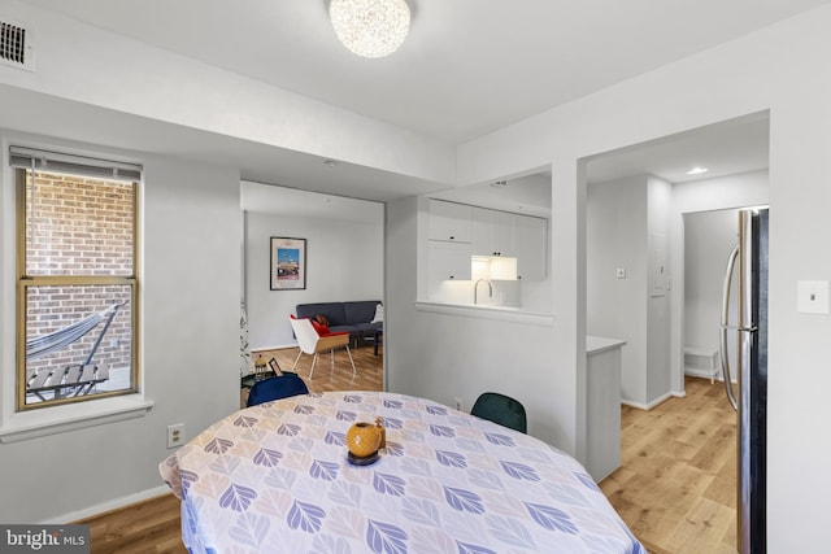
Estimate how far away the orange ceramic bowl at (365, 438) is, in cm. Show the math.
Edges: (363, 422), (363, 458)
Actual span ≈ 12.5 cm
Span in pixels = 458 - 422 = 36 px
Focal length ≈ 380 px
Depth = focal length * actual span / span in pixels = 380 * 12.5 / 36 = 131.9 cm
